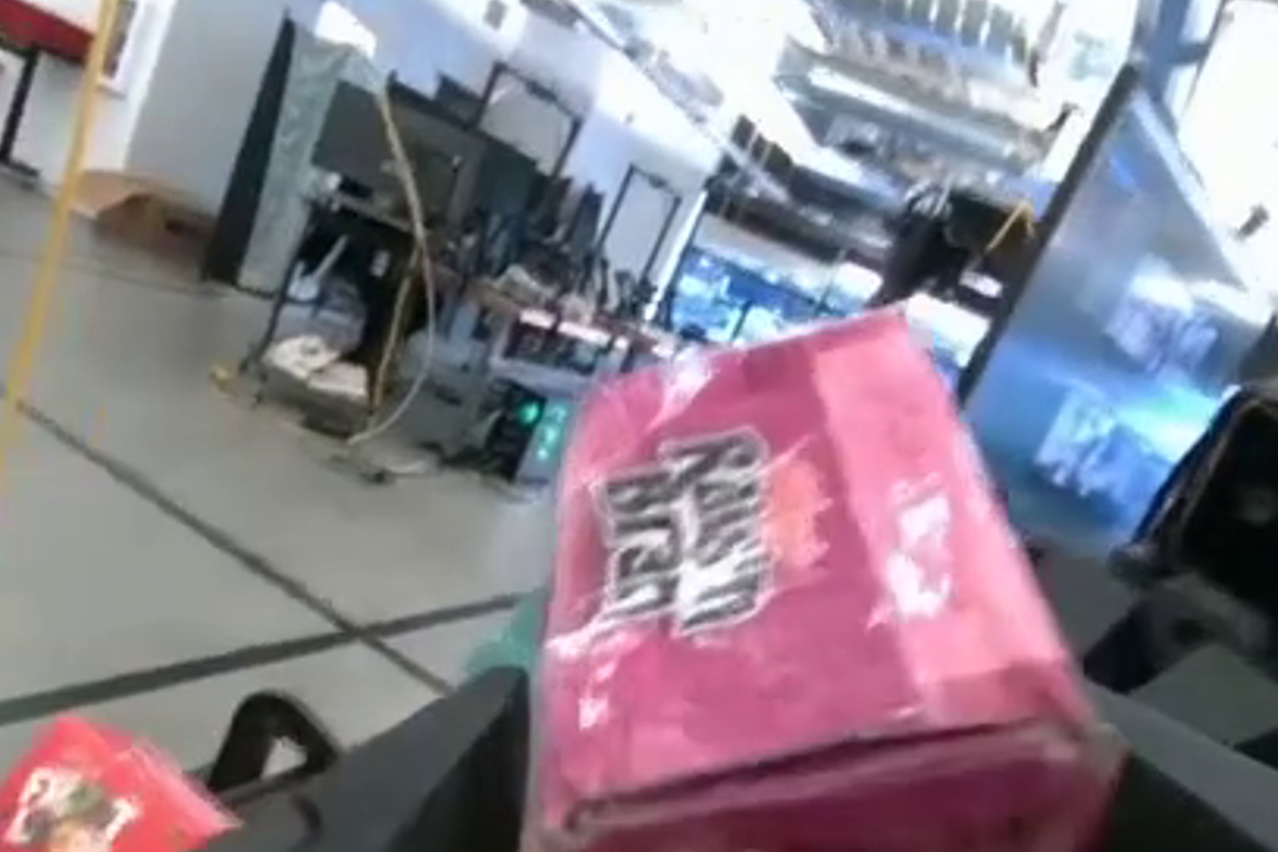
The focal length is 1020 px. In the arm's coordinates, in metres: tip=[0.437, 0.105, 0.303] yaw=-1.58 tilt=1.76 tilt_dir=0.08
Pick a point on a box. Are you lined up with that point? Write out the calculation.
Box: pixel (800, 637)
Spot straight below the gripper: (760, 699)
Error right in the image ~ -0.004 m
Error up in the image ~ -0.023 m (as if seen from straight overhead; perspective puts the point's pixel above the landing spot)
Image right, in the arm's axes = (cos(yaw), sin(yaw)) = (cos(-1.58), sin(-1.58)) = (-0.009, -1.000)
Image up, in the arm's axes = (-sin(yaw), cos(yaw)) = (1.000, -0.009)
Move = error right * image right + error up * image up = -0.004 * (-0.009, -1.000) + (-0.023) * (1.000, -0.009) = (-0.023, 0.004) m
Target = tip + move = (0.437, 0.105) + (-0.023, 0.004) = (0.414, 0.109) m
Distance to move = sqrt((-0.023)**2 + 0.004**2) = 0.023 m
Lined up (within 0.02 m)? 0.023 >= 0.02, so no
